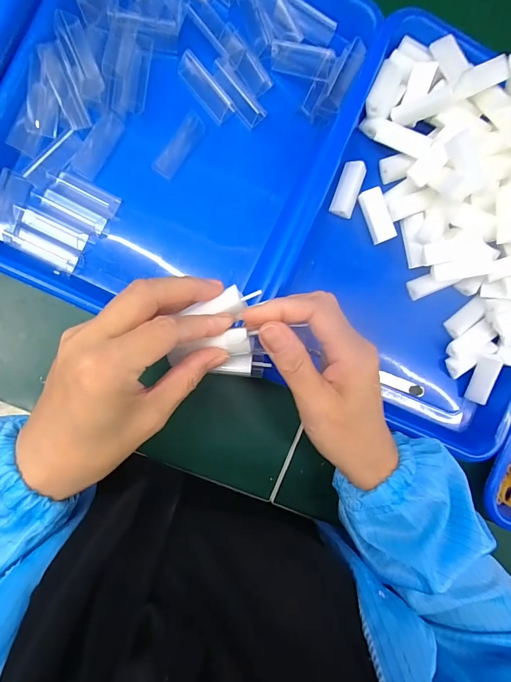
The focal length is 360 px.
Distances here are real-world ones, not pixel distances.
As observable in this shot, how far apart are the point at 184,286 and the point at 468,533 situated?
237 mm

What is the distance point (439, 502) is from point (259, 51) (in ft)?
1.218

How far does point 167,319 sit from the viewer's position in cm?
19.7

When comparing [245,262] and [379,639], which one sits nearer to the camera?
[379,639]

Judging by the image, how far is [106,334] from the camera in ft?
0.611

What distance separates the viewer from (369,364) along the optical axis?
0.723ft

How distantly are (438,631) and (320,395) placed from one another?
19.8 centimetres

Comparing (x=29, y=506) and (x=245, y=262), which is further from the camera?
(x=245, y=262)

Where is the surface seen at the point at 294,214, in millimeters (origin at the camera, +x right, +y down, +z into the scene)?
(33, -106, 305)

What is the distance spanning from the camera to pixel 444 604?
0.244 m

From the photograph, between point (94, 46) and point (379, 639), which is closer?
point (379, 639)

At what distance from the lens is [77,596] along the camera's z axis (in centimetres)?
15.4

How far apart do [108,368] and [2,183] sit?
0.699ft

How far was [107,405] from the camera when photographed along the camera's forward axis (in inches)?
7.18

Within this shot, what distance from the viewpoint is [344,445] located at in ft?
0.752

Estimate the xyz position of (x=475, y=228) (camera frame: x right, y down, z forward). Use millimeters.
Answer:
(186, -95, 308)

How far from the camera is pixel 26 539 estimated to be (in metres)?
0.197

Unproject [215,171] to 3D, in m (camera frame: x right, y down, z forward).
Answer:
(-0.035, -0.149, 0.319)

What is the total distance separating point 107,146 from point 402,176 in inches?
9.77

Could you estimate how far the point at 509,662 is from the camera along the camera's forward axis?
240mm

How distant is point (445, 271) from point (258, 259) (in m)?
0.164
